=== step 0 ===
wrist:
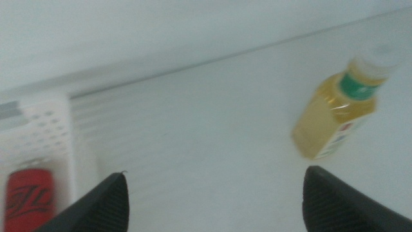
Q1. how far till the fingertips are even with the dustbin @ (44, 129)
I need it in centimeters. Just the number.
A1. 22.6

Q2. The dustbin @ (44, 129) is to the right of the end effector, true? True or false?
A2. False

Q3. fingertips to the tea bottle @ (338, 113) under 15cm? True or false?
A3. False

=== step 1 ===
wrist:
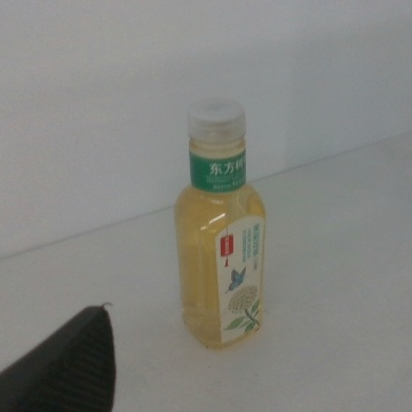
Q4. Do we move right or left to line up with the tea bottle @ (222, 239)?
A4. left

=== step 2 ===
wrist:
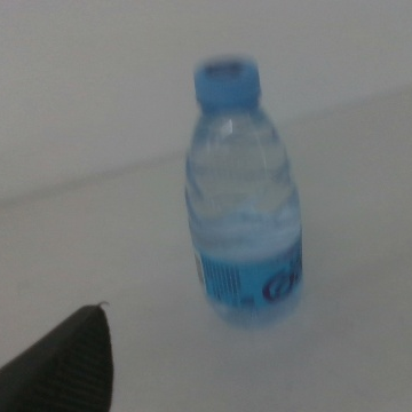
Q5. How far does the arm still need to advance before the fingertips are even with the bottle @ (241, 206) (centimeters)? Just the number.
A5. 15.2

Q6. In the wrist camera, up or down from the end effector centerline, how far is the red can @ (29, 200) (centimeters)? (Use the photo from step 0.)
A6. down by 14.5

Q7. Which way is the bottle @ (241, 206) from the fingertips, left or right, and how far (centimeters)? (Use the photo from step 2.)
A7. left by 0.9

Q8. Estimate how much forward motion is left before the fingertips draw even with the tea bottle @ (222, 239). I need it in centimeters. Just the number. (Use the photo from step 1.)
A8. 24.0

